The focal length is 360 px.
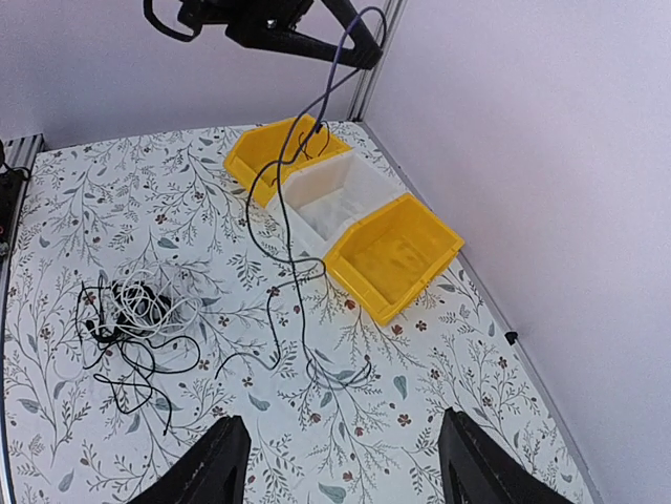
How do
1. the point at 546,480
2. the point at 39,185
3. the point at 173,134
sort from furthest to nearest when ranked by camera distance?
1. the point at 173,134
2. the point at 39,185
3. the point at 546,480

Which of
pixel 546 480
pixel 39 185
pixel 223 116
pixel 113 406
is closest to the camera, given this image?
pixel 113 406

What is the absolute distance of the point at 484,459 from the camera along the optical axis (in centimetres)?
6.5

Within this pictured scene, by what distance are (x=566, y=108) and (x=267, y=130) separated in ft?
1.522

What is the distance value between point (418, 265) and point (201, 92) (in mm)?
544

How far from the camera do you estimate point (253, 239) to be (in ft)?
1.682

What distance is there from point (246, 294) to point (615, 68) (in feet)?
1.860

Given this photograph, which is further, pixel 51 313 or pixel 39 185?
pixel 39 185

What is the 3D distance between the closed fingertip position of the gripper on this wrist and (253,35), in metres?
0.200

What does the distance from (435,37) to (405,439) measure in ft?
2.187

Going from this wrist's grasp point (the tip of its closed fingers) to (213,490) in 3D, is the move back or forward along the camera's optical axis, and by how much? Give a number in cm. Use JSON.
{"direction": "back", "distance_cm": 2.3}

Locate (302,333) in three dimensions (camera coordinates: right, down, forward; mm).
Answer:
(-43, 105, 440)

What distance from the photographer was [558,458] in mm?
398

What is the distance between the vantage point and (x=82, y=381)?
1.045 feet

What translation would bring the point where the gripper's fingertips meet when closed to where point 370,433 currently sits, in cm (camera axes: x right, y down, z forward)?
(3.8, 16.1, 28.6)

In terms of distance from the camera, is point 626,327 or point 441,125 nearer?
point 626,327

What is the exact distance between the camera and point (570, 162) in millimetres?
411

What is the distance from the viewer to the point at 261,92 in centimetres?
71.4

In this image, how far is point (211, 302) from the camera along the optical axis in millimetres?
433

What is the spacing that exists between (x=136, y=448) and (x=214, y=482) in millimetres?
327

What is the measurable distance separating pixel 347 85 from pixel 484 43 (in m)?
0.374

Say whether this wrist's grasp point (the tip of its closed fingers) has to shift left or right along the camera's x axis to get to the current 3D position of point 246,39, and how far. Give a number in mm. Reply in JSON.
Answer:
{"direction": "left", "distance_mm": 53}

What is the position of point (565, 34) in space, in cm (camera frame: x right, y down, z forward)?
(31.5, -29.7, 36.0)

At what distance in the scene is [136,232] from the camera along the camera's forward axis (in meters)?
0.464

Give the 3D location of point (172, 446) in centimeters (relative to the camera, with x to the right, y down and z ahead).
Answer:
(-17.4, 20.8, 31.1)

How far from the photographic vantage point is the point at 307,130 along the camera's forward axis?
0.623m

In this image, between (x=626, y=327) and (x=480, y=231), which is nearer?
(x=626, y=327)
